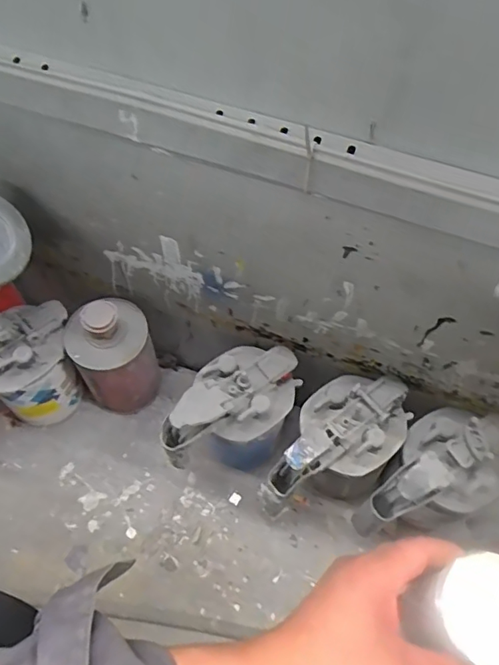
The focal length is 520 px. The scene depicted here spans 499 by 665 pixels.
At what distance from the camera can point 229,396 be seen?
57.8 centimetres

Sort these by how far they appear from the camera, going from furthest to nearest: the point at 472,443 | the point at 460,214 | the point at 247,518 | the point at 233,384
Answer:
1. the point at 247,518
2. the point at 233,384
3. the point at 472,443
4. the point at 460,214

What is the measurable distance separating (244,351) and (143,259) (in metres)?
0.159

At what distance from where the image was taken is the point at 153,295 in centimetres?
63.8

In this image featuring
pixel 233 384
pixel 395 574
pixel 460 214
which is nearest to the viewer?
pixel 395 574

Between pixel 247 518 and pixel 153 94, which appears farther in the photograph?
pixel 247 518

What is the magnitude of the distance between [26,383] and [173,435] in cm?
19.1

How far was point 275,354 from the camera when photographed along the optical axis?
0.613 m

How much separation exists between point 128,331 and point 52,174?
194 mm

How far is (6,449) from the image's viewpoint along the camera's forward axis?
0.712 metres

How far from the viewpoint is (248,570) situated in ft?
2.108

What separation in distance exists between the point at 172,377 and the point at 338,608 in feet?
1.660

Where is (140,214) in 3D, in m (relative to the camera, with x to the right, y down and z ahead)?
(-0.110, -0.119, 0.526)

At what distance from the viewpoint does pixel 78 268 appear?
65.5cm

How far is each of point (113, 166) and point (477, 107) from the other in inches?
11.83

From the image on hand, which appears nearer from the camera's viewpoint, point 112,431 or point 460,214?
point 460,214

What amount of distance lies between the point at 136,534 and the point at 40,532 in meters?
0.124

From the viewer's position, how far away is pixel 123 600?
62.3 centimetres

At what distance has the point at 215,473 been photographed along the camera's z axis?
0.703 m

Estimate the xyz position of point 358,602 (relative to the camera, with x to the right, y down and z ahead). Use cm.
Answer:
(6.3, 15.6, 30.0)

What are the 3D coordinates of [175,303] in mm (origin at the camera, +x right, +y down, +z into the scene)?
(-91, -36, 640)

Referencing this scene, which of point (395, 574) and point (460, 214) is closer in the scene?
point (395, 574)

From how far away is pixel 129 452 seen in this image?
2.342ft
